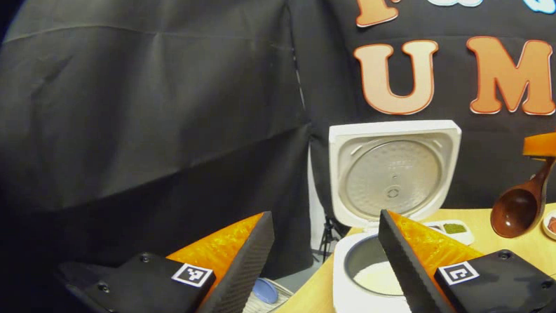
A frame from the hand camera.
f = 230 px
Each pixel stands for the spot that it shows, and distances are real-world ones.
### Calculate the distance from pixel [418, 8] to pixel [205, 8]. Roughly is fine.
approximately 0.79 m

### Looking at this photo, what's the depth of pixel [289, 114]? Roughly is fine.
approximately 0.97 m

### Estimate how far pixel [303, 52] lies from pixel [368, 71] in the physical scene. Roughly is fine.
approximately 0.34 m

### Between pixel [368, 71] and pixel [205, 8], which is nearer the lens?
pixel [205, 8]

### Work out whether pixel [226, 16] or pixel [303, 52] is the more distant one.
pixel [303, 52]

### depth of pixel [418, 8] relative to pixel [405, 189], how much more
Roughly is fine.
approximately 0.16 m

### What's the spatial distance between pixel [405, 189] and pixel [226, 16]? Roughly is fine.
approximately 0.81 m

